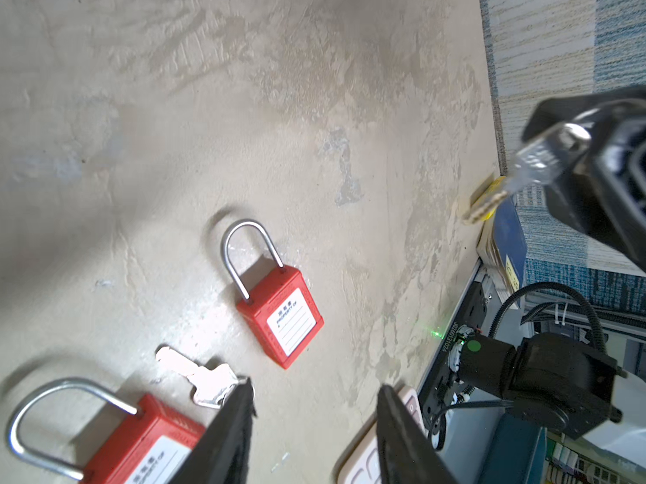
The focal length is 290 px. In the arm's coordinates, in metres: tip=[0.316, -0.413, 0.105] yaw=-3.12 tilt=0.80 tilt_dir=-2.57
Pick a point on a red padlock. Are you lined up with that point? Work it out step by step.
Red padlock: pixel (131, 448)
Spot straight below the gripper: (204, 324)
Error right in the image ≈ -0.039 m
Error up in the image ≈ -0.036 m
Image right, in the arm's axes = (cos(yaw), sin(yaw)) = (cos(-3.12), sin(-3.12)) = (-1.000, -0.022)
Image up, in the arm's axes = (-sin(yaw), cos(yaw)) = (0.022, -1.000)
Move = error right × image right + error up × image up = -0.039 × (-1.000, -0.022) + (-0.036) × (0.022, -1.000) = (0.038, 0.037) m
New position = tip + move = (0.316, -0.413) + (0.038, 0.037) = (0.354, -0.376) m
Distance to move = √(0.038² + 0.037²) = 0.053 m
Lined up (within 0.02 m)? 0.053 ≥ 0.02, so no
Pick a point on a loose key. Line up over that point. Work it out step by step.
Loose key: pixel (204, 380)
Spot straight below the gripper: (204, 324)
Error right in the image ≈ -0.001 m
Error up in the image ≈ -0.029 m
Image right, in the arm's axes = (cos(yaw), sin(yaw)) = (cos(-3.12), sin(-3.12)) = (-1.000, -0.022)
Image up, in the arm's axes = (-sin(yaw), cos(yaw)) = (0.022, -1.000)
Move = error right × image right + error up × image up = -0.001 × (-1.000, -0.022) + (-0.029) × (0.022, -1.000) = (0.000, 0.029) m
New position = tip + move = (0.316, -0.413) + (0.000, 0.029) = (0.316, -0.384) m
Distance to move = √(0.000² + 0.029²) = 0.029 m
Lined up before moving (within 0.02 m)? 0.029 ≥ 0.02, so no
